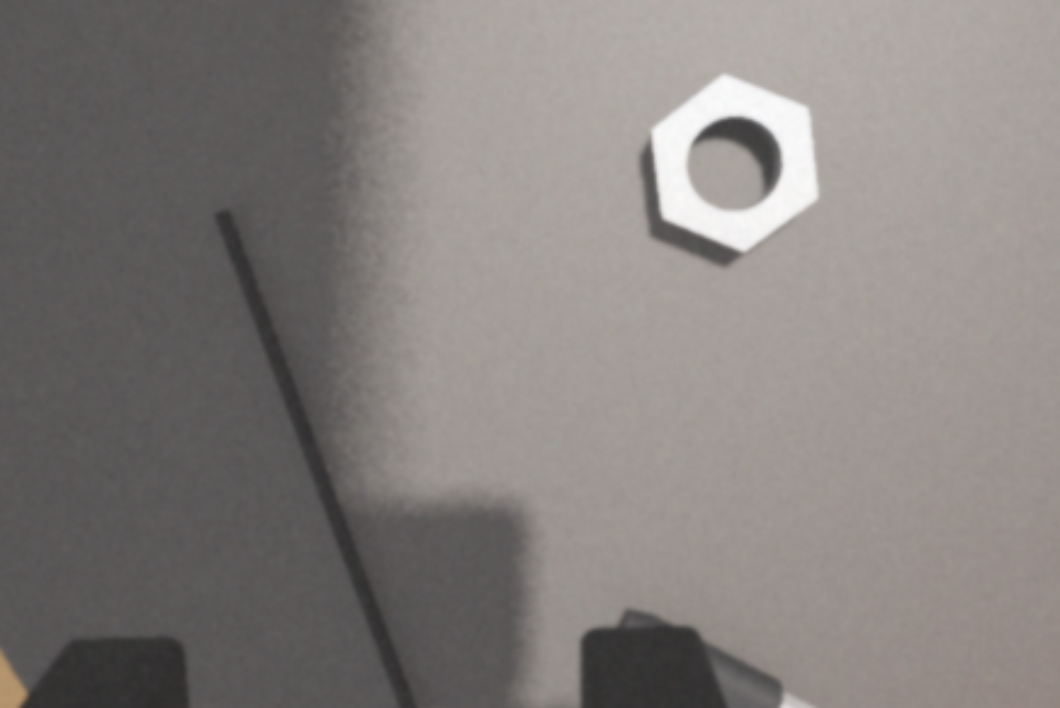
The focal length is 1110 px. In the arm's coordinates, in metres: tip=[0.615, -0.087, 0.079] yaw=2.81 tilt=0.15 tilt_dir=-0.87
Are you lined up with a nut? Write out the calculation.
Nut: pixel (784, 152)
Spot straight below the gripper: (547, 361)
Offset right in the image ~ 0.051 m
Offset up in the image ~ 0.048 m
Image right, in the arm's axes = (cos(yaw), sin(yaw)) = (cos(2.81), sin(2.81)) = (-0.946, 0.326)
Image up, in the arm's axes = (-sin(yaw), cos(yaw)) = (-0.326, -0.946)
Move = offset right * image right + offset up * image up = 0.051 * (-0.946, 0.326) + 0.048 * (-0.326, -0.946) = (-0.064, -0.029) m
Target = tip + move = (0.615, -0.087) + (-0.064, -0.029) = (0.551, -0.116) m
Length of the move = sqrt((-0.064)**2 + (-0.029)**2) = 0.070 m
Lined up (within 0.02 m)? 0.070 >= 0.02, so no
